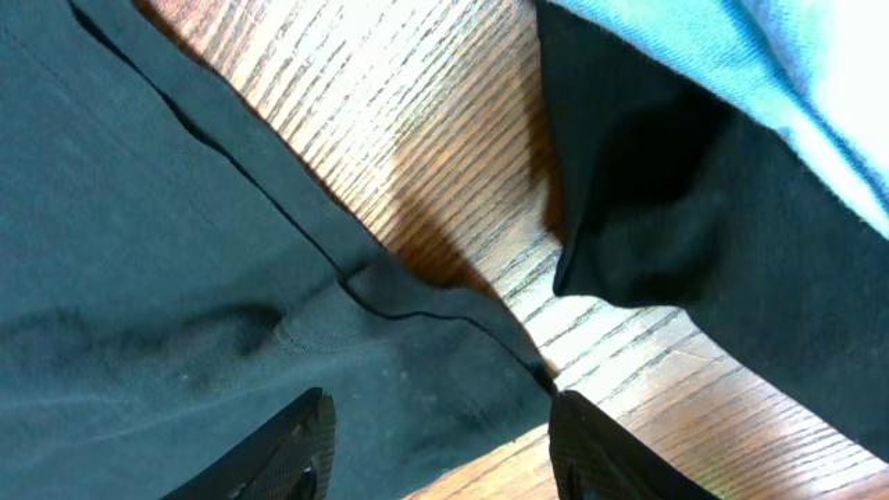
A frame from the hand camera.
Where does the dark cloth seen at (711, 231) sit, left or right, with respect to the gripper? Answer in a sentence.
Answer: The side of the gripper that the dark cloth seen at (711, 231) is on is the right.
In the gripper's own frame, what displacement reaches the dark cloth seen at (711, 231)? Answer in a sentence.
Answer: The gripper should go 2.3 inches to the right, 1.3 inches up and 0.7 inches forward.
